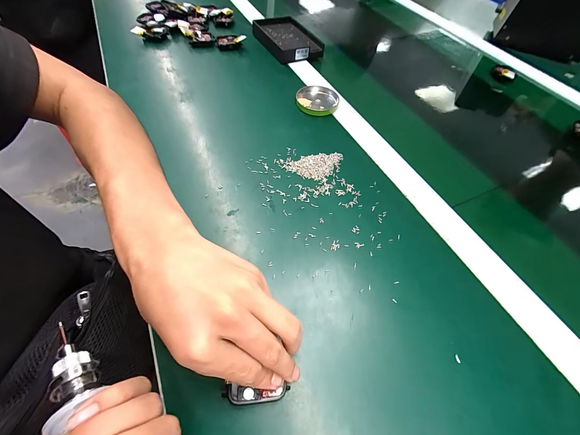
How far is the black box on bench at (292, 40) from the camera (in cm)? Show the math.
Opposite edges: (260, 19), (312, 60)
Real span ≈ 12.8 cm
Apparent span = √((312 − 260)² + (60 − 19)²) = 66 px
Focal length ≈ 260 px
Depth = focal length × real span ÷ apparent span = 260 × 12.8 ÷ 66 = 50.4 cm
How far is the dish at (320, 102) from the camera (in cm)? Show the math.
Opposite edges: (295, 99), (339, 99)
Real span ≈ 6.9 cm
Apparent span = 339 − 295 = 44 px
Depth = focal length × real span ÷ apparent span = 260 × 6.9 ÷ 44 = 40.8 cm
